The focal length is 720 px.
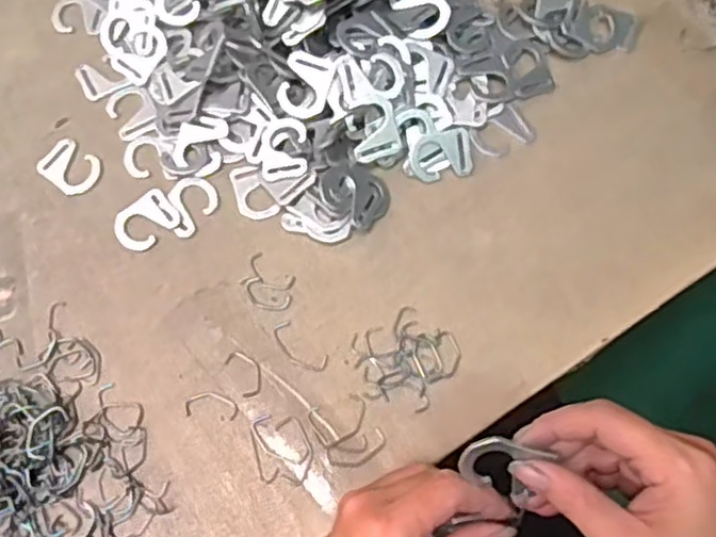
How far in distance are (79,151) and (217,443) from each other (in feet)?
0.790

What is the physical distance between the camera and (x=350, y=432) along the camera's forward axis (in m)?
0.456

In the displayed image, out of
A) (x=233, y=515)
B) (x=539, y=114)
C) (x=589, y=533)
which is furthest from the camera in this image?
(x=539, y=114)

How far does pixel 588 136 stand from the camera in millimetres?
545

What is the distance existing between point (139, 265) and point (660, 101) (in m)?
0.404

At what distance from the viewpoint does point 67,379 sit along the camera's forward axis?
0.459 m

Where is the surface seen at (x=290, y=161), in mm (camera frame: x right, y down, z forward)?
(-48, -75, 500)

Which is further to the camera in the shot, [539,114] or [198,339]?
[539,114]

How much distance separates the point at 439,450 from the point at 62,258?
0.289m

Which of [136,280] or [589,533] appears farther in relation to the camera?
[136,280]

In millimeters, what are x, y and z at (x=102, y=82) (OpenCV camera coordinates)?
(-197, -144, 538)

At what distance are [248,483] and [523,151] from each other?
303 millimetres

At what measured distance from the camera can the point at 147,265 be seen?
1.609 ft

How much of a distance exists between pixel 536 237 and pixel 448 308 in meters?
0.083

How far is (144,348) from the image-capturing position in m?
0.471

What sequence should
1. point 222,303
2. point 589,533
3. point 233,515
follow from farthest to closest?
1. point 222,303
2. point 233,515
3. point 589,533

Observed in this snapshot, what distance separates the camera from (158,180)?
0.511 metres

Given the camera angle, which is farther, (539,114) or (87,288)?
(539,114)

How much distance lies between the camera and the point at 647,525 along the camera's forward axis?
315mm

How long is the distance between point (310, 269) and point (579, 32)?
27.7cm

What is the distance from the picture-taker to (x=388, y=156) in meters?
0.508

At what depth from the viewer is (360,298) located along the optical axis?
0.489 m

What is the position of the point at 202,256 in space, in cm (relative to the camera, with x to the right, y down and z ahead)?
(-10.9, -0.9, 49.5)
